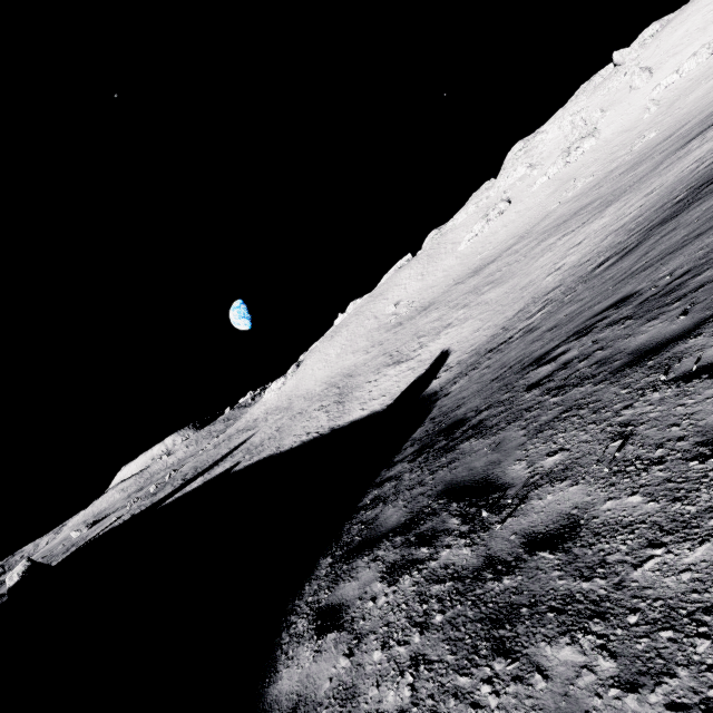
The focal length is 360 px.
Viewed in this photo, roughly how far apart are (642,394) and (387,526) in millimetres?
3252

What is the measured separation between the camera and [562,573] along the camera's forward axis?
7.17ft

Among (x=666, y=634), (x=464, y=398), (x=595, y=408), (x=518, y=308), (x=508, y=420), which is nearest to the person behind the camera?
(x=666, y=634)

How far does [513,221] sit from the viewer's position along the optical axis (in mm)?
62844

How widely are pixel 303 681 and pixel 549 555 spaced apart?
2.23m

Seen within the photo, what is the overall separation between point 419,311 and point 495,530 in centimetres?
5963

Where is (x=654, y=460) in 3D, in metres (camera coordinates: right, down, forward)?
(2.08, 0.73, 2.48)

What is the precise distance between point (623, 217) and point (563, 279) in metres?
5.50

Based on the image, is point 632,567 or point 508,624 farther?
point 508,624

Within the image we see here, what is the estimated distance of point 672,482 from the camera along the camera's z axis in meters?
2.22

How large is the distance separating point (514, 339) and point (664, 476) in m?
15.6

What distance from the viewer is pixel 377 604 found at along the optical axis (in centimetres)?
317

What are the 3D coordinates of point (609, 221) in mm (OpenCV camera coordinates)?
(17329, -9255, 24375)

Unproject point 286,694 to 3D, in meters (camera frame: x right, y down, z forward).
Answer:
(-0.57, 2.75, 2.90)

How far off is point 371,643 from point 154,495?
7940 cm

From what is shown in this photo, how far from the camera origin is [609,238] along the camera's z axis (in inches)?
773

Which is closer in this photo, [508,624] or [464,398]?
[508,624]

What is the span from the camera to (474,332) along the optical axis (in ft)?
102

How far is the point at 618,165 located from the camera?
45.6m

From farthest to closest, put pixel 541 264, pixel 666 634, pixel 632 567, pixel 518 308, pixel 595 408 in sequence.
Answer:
pixel 541 264
pixel 518 308
pixel 595 408
pixel 632 567
pixel 666 634

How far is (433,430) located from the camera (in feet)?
31.3

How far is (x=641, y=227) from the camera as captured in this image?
15.5 metres

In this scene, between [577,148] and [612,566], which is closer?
[612,566]
